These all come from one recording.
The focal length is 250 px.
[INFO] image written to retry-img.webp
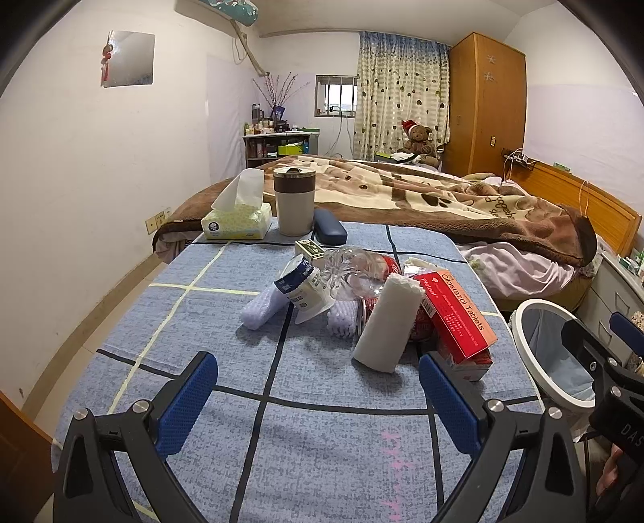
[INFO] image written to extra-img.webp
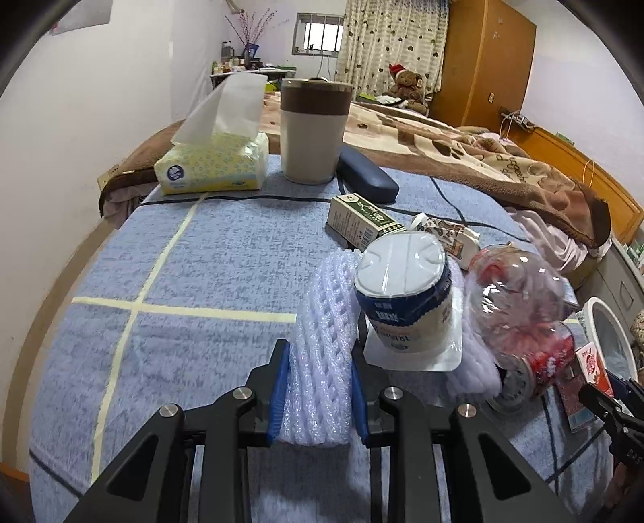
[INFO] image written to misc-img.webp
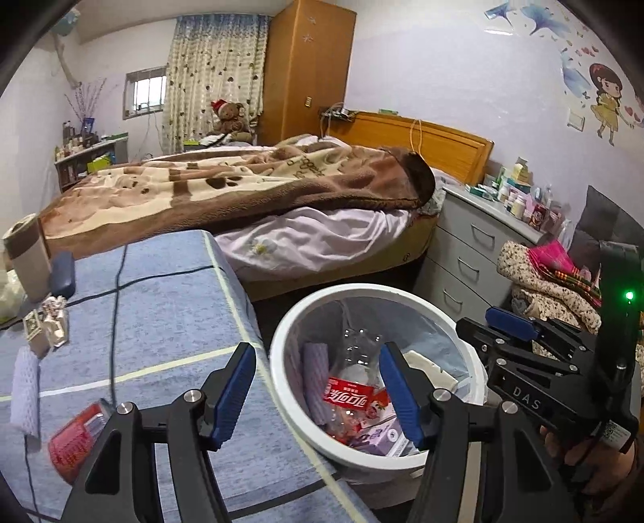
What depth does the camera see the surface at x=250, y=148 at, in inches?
About 54.7 in from the camera.
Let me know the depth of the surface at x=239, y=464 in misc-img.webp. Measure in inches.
About 5.7 in.
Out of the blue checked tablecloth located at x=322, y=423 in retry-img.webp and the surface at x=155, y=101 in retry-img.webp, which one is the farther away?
The surface at x=155, y=101 in retry-img.webp lies farther out.
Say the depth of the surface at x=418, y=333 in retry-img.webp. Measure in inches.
Somewhere near 9.9 in.
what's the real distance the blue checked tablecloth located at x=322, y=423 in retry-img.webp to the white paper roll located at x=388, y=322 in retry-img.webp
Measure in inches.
~4.4 in
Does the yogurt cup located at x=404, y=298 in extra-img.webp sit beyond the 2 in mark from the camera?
yes
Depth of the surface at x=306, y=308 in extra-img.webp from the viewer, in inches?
About 4.9 in from the camera.
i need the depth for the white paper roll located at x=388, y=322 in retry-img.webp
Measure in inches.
Around 8.9 in.
